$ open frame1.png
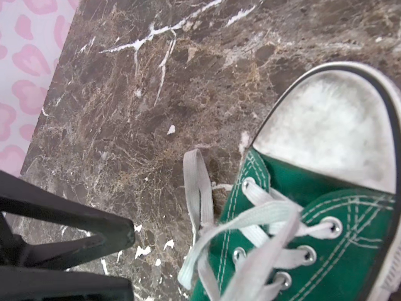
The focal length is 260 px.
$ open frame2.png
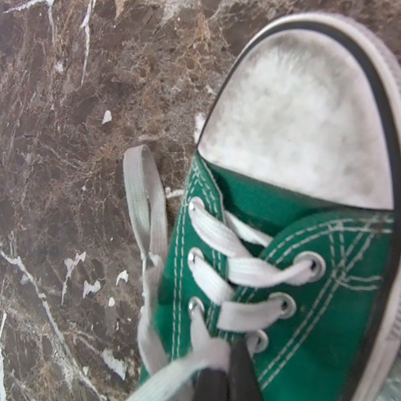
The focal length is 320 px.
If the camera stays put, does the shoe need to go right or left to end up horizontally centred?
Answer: left
